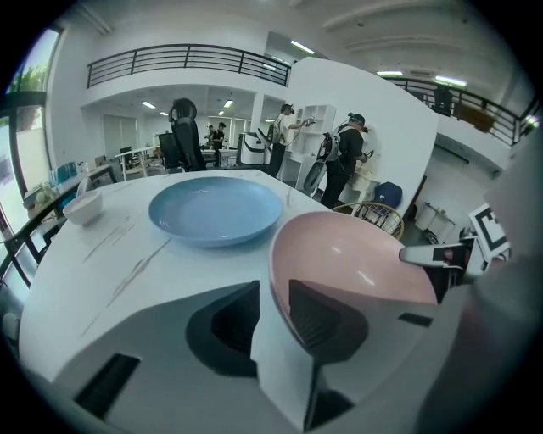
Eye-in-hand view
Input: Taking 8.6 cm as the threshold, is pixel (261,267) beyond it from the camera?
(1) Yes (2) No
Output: 1
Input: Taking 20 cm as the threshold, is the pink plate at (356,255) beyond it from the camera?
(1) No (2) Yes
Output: 1
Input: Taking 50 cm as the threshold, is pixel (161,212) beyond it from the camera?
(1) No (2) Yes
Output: 1
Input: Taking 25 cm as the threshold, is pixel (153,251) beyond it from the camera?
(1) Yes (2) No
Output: 2
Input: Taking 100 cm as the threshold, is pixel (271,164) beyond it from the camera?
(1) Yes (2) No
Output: 1
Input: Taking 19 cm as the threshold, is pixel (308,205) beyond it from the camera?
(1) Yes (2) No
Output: 1
